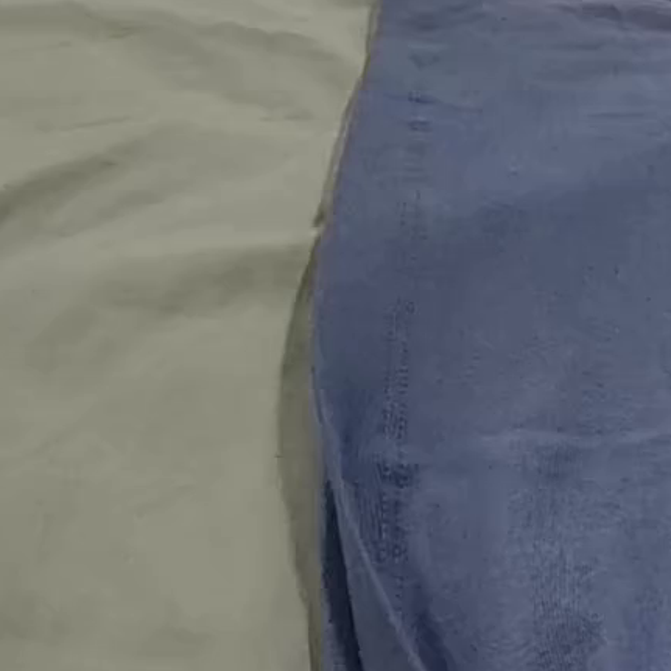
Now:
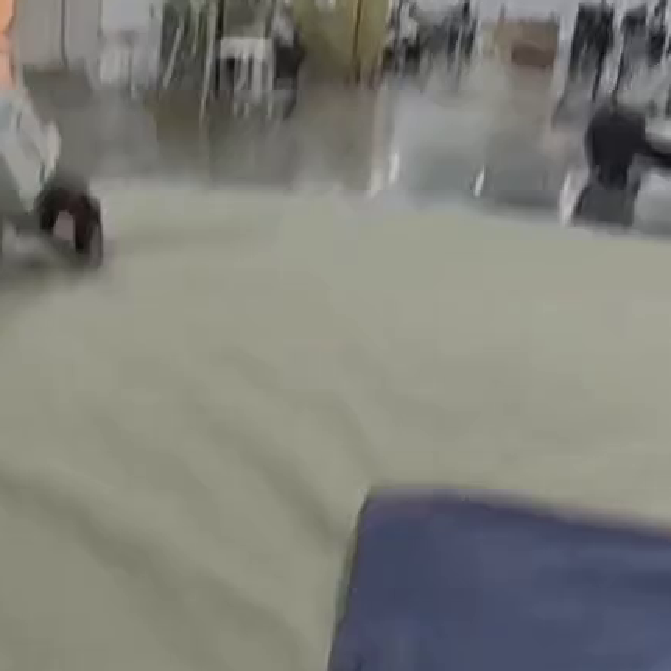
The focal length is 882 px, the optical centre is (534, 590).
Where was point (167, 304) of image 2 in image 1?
out of view
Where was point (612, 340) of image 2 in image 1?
out of view
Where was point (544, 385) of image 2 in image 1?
out of view
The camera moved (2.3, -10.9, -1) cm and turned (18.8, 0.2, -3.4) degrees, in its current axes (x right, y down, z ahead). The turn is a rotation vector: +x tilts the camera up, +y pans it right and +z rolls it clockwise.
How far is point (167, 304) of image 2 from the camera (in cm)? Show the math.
Match in image 1: out of view, so can't triangulate
Depth by eye ≈ 58.3 cm
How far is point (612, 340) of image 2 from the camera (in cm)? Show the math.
Match in image 1: out of view, so can't triangulate
Depth by eye ≈ 62.9 cm
